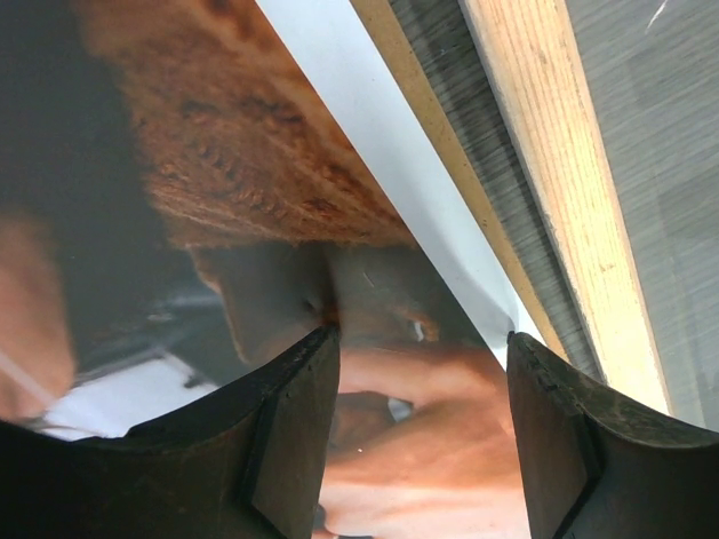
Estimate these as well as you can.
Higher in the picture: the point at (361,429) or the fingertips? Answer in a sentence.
The fingertips are higher in the picture.
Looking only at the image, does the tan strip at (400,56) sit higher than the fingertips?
Yes.
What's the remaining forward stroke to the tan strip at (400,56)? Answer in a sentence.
Projected onto the approach axis, the distance from the fingertips to the tan strip at (400,56) comes to 0.021 m.
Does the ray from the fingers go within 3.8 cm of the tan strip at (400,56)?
No.
